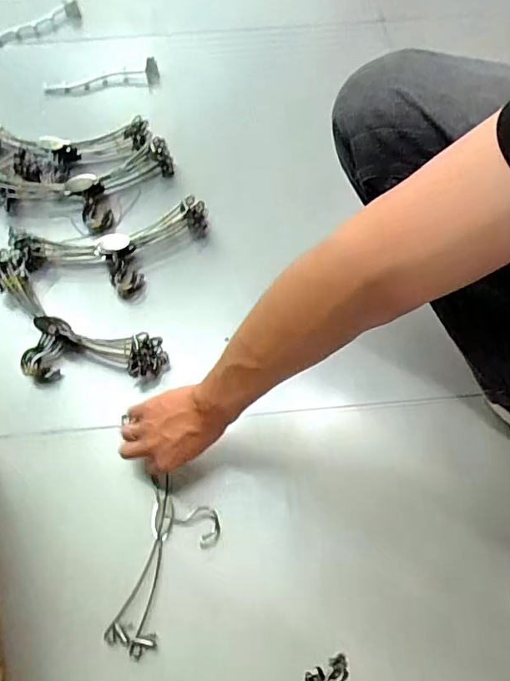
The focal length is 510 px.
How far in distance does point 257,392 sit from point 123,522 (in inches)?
10.50

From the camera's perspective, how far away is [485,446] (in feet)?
2.185

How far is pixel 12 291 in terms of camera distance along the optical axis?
71.6 centimetres

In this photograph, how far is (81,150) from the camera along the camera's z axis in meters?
0.817

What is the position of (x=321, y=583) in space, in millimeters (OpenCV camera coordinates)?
(80, 291, 620)

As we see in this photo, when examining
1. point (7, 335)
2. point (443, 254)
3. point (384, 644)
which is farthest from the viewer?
point (7, 335)

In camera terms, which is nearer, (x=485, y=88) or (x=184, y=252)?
(x=485, y=88)

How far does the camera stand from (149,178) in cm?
82.7

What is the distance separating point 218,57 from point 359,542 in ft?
2.964

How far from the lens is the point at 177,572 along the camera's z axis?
0.605 metres

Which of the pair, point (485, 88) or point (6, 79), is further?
point (6, 79)

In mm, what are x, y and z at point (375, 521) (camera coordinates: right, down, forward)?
(150, 226, 646)

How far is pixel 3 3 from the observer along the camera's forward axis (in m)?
1.080

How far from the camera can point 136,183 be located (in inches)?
32.65

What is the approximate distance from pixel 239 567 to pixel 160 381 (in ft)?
0.840

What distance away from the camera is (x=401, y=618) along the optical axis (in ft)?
1.984

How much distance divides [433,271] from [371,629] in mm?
478

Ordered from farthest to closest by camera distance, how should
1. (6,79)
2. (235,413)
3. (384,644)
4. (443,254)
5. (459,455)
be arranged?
1. (6,79)
2. (459,455)
3. (384,644)
4. (235,413)
5. (443,254)

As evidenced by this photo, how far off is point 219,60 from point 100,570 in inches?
36.32

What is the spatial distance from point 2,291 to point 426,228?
63.0 centimetres

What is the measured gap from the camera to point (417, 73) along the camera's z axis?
0.453 m

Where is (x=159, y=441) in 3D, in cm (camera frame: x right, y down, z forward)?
(-10.5, 11.1, 55.8)
